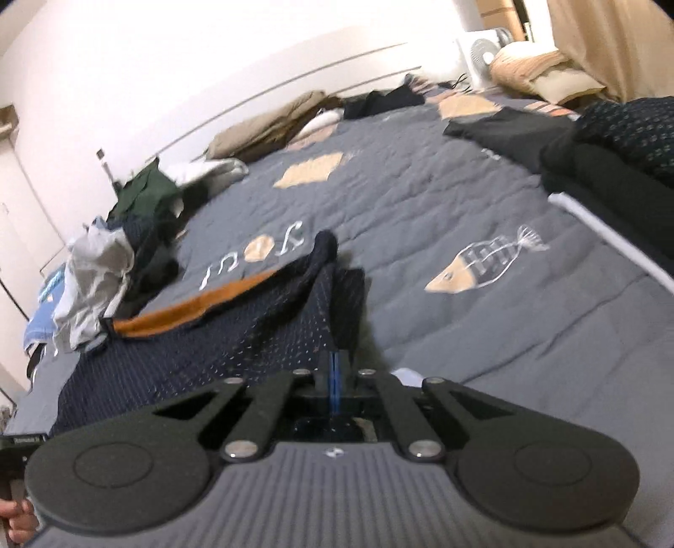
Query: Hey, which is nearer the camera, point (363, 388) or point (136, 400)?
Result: Point (363, 388)
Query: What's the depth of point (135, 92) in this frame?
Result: 53.0 in
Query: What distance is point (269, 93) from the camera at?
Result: 56.3 in
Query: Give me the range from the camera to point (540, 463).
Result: 1.7 in
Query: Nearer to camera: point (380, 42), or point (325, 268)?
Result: Point (325, 268)
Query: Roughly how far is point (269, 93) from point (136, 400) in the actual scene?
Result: 64.2 in
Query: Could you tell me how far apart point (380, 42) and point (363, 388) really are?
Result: 72.4 in
